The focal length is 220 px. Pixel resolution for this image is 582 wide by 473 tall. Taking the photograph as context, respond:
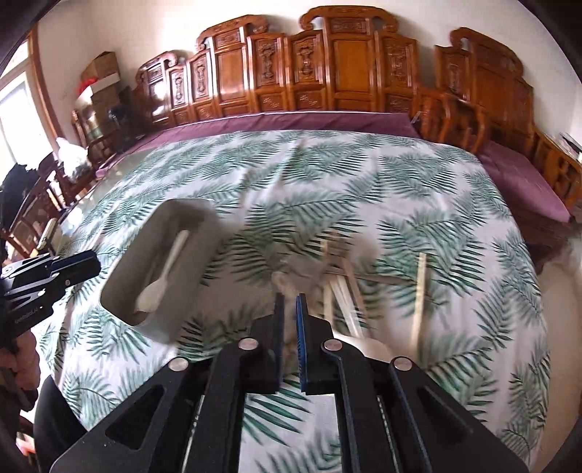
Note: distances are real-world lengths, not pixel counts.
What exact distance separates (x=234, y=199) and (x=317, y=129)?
0.639 meters

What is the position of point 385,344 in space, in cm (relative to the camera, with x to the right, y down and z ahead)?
(9.9, 10.2, 20.2)

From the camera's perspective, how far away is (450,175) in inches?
14.67

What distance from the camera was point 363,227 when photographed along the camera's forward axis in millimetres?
309

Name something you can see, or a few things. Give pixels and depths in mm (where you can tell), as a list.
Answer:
- tray [156,329]: 205 mm
- purple under-cloth [291,119]: 958 mm
- white spoon [163,276]

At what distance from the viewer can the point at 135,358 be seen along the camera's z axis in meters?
0.213

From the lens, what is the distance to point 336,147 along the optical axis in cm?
48.0

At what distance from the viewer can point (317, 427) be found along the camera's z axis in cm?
15.7

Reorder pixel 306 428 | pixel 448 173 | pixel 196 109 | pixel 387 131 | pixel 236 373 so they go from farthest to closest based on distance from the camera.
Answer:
pixel 196 109, pixel 387 131, pixel 448 173, pixel 306 428, pixel 236 373

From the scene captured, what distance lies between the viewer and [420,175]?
0.380 meters

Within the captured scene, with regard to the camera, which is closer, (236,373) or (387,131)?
(236,373)

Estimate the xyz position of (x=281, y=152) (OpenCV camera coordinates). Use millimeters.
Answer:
(-20, -219, 494)

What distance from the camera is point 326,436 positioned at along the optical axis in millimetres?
150

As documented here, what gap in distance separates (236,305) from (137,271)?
0.584ft

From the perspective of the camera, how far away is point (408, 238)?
0.936 feet

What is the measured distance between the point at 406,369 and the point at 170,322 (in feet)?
0.811

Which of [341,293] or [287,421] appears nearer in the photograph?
[287,421]

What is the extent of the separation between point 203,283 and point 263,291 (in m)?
0.086
